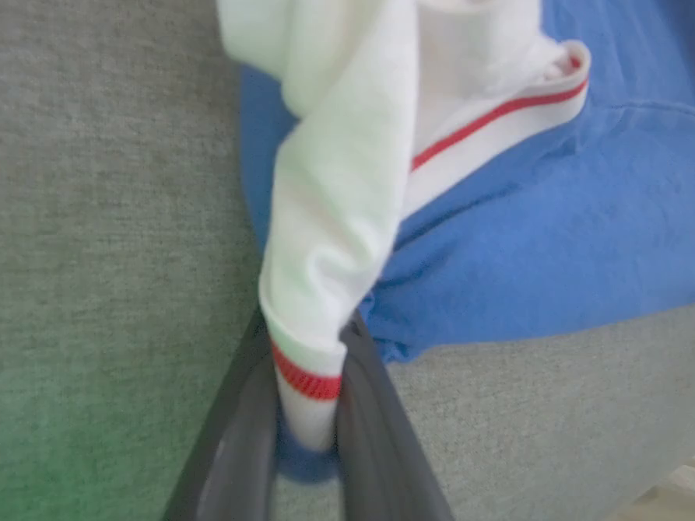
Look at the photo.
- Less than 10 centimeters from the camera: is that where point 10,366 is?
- Yes
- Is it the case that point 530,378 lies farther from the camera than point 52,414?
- Yes
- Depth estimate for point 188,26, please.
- 7.2 centimeters
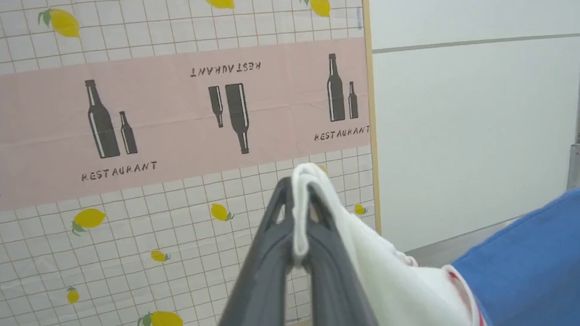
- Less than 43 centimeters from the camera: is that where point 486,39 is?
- No
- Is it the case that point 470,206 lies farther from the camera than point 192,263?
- Yes
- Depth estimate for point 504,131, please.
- 120.8 centimeters
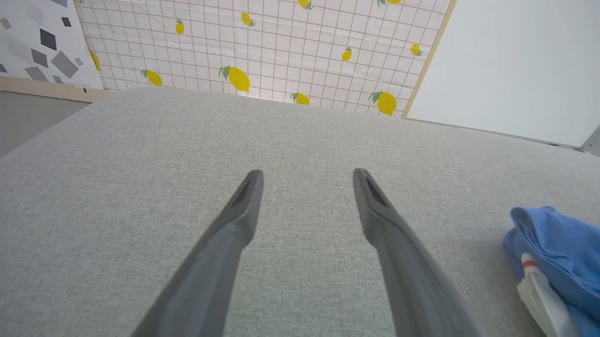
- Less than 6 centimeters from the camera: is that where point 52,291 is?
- No
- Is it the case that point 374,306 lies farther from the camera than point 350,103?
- No
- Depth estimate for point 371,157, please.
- 28.7 centimeters
